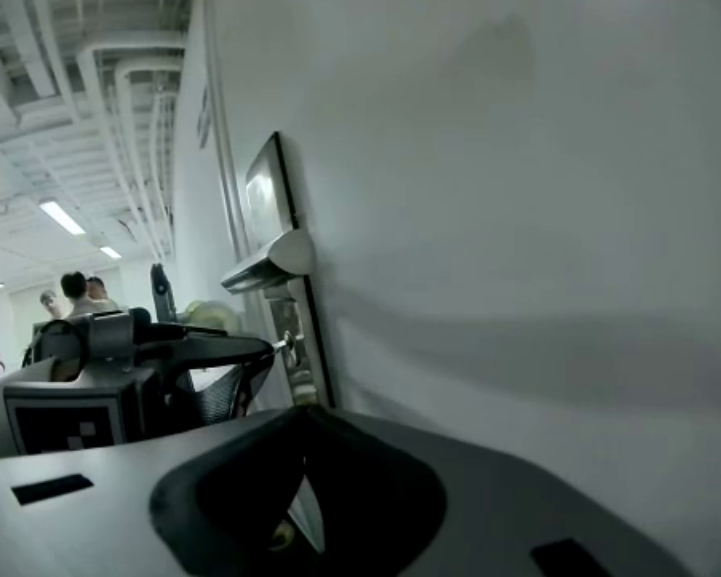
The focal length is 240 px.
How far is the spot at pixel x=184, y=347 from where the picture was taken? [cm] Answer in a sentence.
Its depth is about 14.0 cm.
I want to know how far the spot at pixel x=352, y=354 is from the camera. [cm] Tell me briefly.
18.2 cm, roughly.
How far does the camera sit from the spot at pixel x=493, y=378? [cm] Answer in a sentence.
I'd say 10.6 cm.
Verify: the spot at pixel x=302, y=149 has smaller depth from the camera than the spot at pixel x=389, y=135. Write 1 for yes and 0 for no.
0
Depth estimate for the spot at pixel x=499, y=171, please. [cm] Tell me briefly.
About 8.7 cm.
